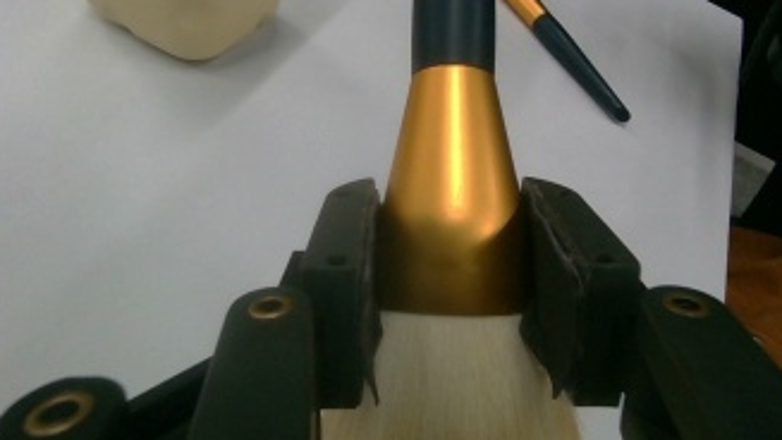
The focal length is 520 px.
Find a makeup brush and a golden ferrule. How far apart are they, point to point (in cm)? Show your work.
Makeup brush: at (467, 417), depth: about 7.4 cm
Golden ferrule: at (450, 223), depth: about 8.0 cm
Difference across the image: about 2.7 cm
Depth difference = 8.0 - 7.4 = 0.6 cm
Straight-line distance = sqrt(difference across the image^2 + depth difference^2) = sqrt(2.7^2 + 0.6^2) = 2.8 cm
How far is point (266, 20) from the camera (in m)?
0.308
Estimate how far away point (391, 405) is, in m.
0.076
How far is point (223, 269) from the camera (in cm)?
20.8
